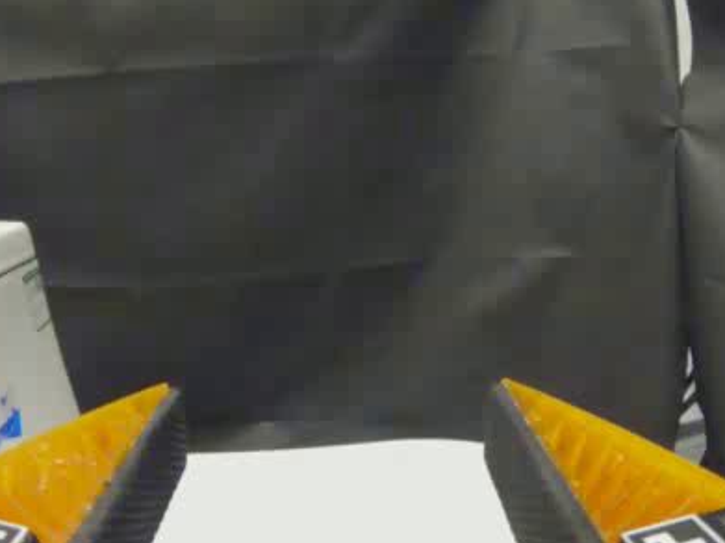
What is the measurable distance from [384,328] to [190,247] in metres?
0.392

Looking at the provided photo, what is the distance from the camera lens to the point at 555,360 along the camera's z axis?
1.117 metres

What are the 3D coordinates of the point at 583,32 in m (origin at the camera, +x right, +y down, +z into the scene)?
(0.390, -0.459, 0.906)

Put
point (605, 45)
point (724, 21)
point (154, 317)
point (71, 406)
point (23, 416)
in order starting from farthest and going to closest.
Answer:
point (154, 317)
point (605, 45)
point (724, 21)
point (71, 406)
point (23, 416)

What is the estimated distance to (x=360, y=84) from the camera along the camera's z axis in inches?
37.13

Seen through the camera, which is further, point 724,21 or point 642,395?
point 642,395

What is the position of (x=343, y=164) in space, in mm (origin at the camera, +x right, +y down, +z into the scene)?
(-31, -206, 988)

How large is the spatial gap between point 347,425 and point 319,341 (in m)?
0.225

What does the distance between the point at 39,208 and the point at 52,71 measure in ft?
0.900

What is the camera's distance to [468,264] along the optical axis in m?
1.074

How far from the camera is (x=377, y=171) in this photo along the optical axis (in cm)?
100.1

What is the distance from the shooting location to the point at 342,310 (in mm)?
1086

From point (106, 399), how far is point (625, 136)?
3.675 feet

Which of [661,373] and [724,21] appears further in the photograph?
[661,373]

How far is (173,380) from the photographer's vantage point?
1.094 meters

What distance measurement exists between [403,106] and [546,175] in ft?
0.956

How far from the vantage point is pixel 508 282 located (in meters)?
1.081

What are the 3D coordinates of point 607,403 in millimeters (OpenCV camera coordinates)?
(482, 321, 1104)

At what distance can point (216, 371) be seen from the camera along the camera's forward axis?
1099mm

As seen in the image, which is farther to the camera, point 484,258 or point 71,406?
point 484,258

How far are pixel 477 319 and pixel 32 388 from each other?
31.24 inches

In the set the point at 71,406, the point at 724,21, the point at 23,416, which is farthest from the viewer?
the point at 724,21

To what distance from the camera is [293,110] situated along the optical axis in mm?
941
